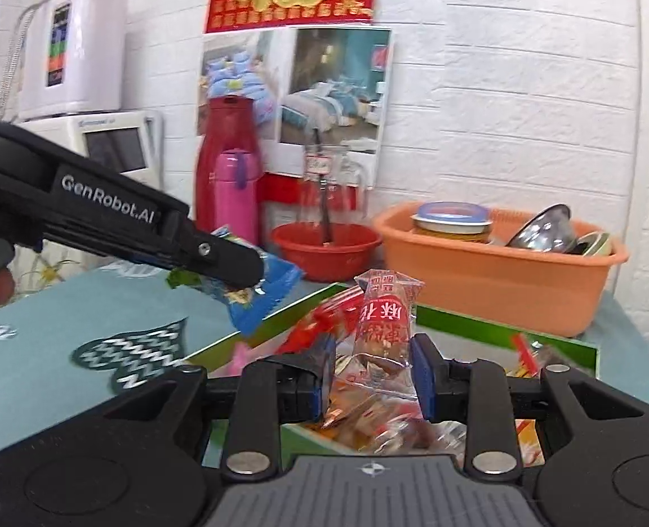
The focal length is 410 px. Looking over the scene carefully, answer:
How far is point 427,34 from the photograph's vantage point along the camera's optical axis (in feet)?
1.918

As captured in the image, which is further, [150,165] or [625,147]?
[150,165]

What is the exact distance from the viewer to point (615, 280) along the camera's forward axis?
0.582 meters

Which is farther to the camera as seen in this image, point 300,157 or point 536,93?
point 300,157

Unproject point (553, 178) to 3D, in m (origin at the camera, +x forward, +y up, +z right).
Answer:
(0.579, 0.132, 0.356)

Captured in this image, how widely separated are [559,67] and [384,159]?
0.325 metres

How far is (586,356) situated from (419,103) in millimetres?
477

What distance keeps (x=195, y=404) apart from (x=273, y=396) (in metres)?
0.016

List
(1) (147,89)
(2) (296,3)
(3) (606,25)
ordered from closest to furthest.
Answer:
(3) (606,25) → (2) (296,3) → (1) (147,89)

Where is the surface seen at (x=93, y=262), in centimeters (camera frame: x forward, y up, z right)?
(72.4, -0.3, -44.7)

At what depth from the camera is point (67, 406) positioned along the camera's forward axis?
313 millimetres

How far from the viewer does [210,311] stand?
52.5cm

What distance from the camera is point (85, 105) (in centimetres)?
68.6

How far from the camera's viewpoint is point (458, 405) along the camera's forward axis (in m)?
0.089

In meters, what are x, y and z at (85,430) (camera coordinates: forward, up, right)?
(0.062, -0.030, -0.043)

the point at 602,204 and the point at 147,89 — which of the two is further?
the point at 147,89

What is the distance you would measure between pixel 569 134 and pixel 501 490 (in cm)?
65.3

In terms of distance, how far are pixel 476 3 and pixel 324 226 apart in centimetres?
43.7

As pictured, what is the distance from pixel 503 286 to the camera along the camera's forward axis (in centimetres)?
41.7

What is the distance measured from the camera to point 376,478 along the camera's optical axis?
0.055m

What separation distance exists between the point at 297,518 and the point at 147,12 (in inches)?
39.73

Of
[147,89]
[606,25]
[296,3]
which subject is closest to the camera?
[606,25]

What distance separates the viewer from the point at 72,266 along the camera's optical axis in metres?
0.709
